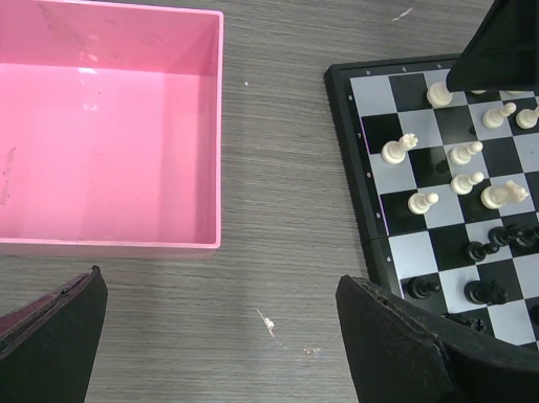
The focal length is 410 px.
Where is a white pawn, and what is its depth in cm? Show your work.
Location: (422, 202)
Endpoints: (408, 203), (435, 203)
Size in the image = 435 − 408 = 27 px
Physical size ≈ 1.8 cm
Distance from the camera = focal length × physical size ÷ size in the image = 410 × 1.8 ÷ 27 = 27.3 cm
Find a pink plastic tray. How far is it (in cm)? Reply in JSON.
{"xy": [65, 139], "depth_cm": 29.8}
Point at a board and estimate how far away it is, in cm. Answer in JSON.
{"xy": [380, 104], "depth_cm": 31.9}
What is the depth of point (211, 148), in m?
0.283
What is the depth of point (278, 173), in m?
0.316
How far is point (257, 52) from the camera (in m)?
0.331
